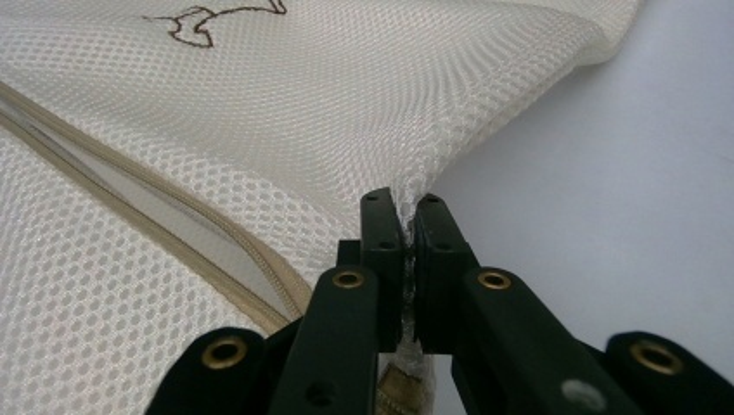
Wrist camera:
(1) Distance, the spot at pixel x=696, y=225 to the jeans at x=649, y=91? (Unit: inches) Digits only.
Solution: jeans not found
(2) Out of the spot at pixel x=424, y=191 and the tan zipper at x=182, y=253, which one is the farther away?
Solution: tan zipper at x=182, y=253
